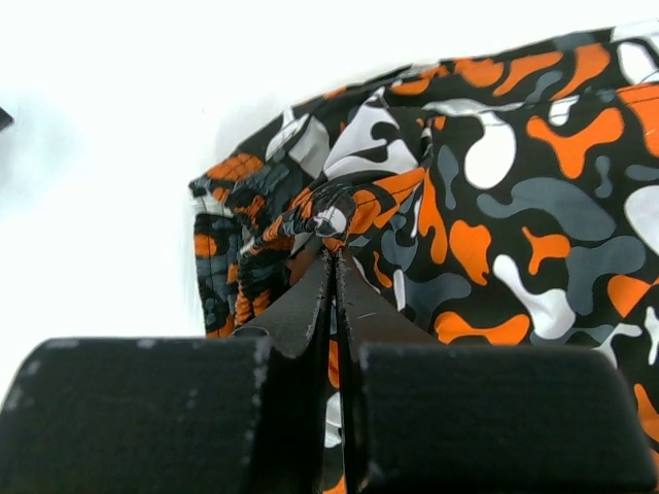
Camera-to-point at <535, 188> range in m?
0.257 m
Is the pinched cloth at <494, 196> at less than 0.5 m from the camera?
Yes
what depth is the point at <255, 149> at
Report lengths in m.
0.260 m
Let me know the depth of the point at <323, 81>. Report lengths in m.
0.276 m
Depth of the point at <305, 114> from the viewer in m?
0.260 m
